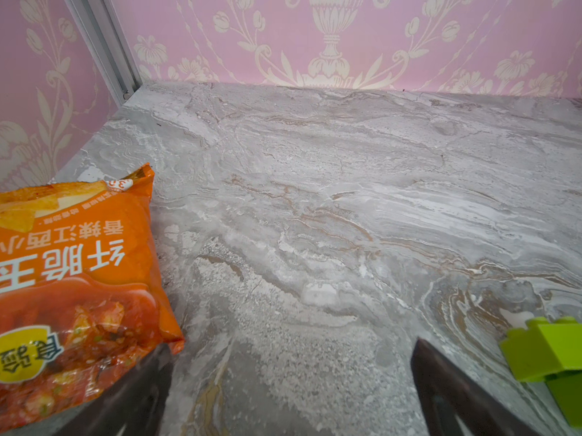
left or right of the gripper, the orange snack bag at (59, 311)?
Hmm, left.
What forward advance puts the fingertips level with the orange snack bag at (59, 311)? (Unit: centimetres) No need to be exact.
Estimated 2 cm.
